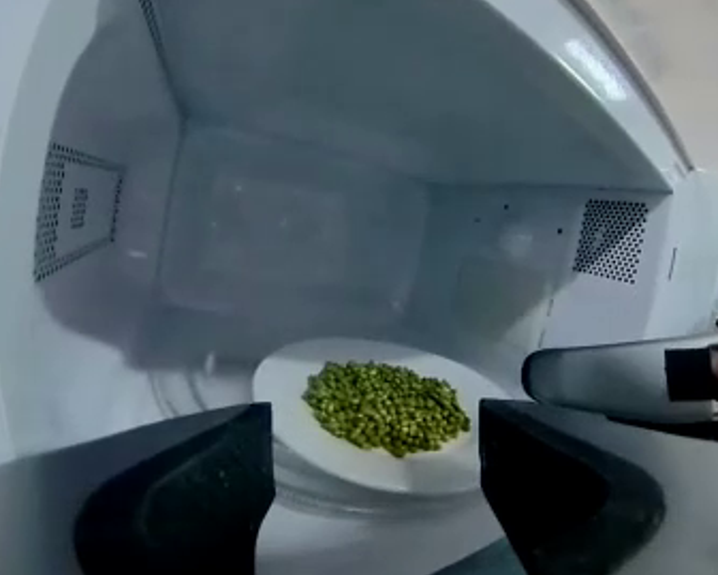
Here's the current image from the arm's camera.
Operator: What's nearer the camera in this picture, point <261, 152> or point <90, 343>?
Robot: point <90, 343>
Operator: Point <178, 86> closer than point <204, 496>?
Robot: no
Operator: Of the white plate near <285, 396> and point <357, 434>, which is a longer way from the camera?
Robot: white plate near <285, 396>
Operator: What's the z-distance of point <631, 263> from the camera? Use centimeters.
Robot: 17.5
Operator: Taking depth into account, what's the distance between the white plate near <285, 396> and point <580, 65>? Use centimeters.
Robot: 19.4
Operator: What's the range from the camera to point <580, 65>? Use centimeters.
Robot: 8.0
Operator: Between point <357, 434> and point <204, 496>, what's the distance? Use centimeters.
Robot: 9.2
